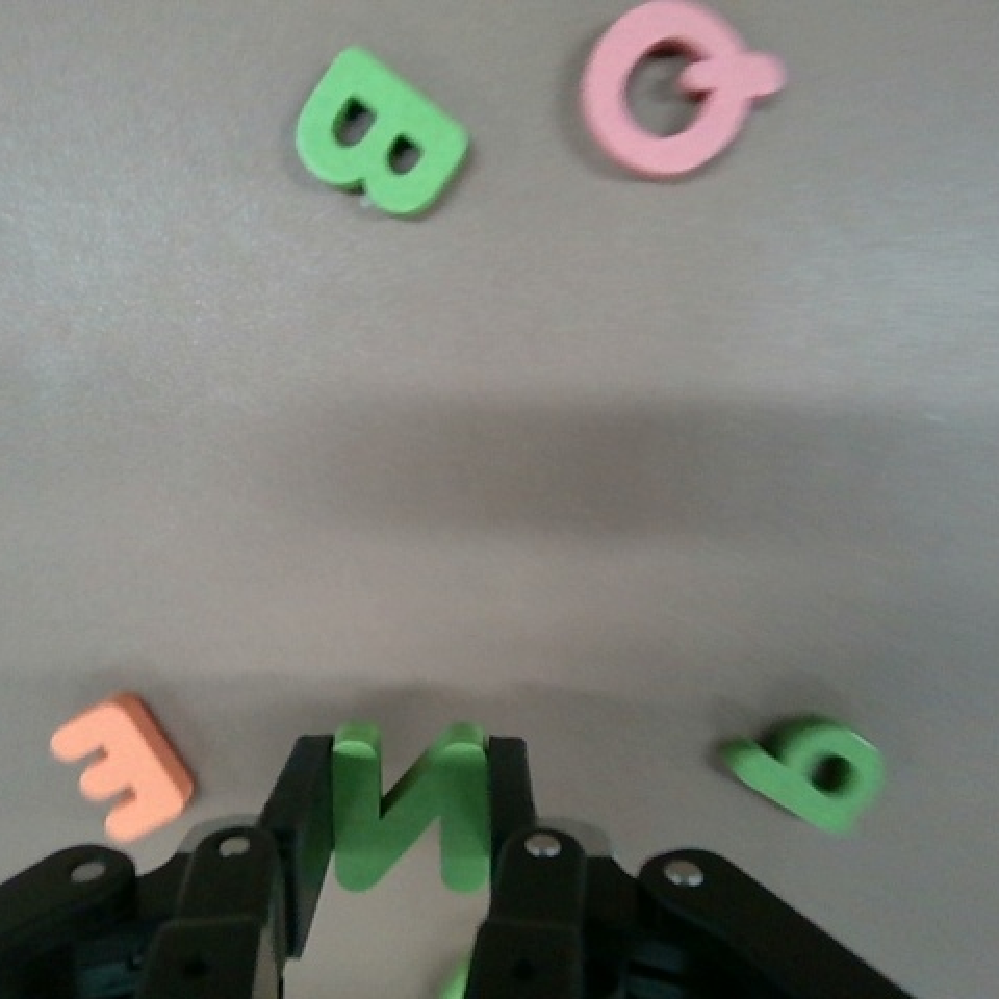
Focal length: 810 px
From the image, the width of the small green letter at (356,84) is estimated at 3 cm.
